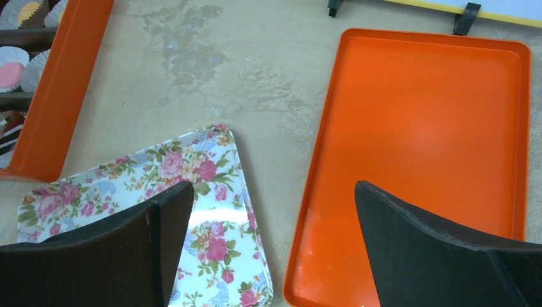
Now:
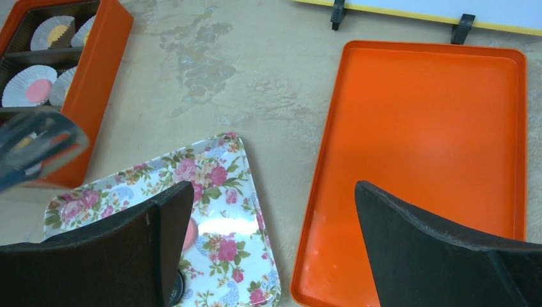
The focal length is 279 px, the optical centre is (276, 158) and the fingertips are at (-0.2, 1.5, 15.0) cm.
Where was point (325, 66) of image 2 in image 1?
[321, 55]
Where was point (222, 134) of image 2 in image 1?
[211, 126]
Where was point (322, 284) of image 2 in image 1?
[316, 286]
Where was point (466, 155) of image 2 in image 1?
[466, 152]
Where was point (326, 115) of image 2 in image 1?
[321, 108]
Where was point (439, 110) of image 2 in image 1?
[439, 104]
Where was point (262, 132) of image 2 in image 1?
[254, 124]
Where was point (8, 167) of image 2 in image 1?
out of view
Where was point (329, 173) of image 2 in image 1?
[324, 169]
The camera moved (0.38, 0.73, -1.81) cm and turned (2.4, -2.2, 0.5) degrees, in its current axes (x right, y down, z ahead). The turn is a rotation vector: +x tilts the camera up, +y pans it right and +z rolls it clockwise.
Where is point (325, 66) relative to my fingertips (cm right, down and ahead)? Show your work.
In image 1: (321, 55)
Lens distortion: small
With the camera's turn undone = (321, 55) rotated by (-2.4, 2.2, -0.5) degrees = (330, 67)
Disparity in x = 330 - 325 = 5 px, too small to triangulate
Estimated depth ~ 37.0 cm
Right of the camera = (x - centre x) * depth / focal length = (325 - 276) * 37.0 / 279 = 6.5 cm
Down from the camera = (y - centre y) * depth / focal length = (66 - 158) * 37.0 / 279 = -12.2 cm
From the fingertips = (right, down, depth) - fingertips = (6.5, -12.2, 37.0) - (-0.2, 1.5, 15.0) = (6.7, -13.7, 22.0) cm
Is that point where the fingertips would close? no
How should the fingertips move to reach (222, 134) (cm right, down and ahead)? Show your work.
In image 1: (211, 126)
Lens distortion: small
With the camera's turn undone = (211, 126) rotated by (-2.4, 2.2, -0.5) degrees = (222, 139)
Disparity in y = 139 - 134 = 5 px, too small to triangulate
Estimated depth ~ 35.2 cm
Right of the camera = (x - centre x) * depth / focal length = (222 - 276) * 35.2 / 279 = -6.8 cm
Down from the camera = (y - centre y) * depth / focal length = (134 - 158) * 35.2 / 279 = -3.0 cm
From the fingertips = (right, down, depth) - fingertips = (-6.8, -3.0, 35.2) - (-0.2, 1.5, 15.0) = (-6.6, -4.5, 20.2) cm
Is that point where the fingertips would close? no
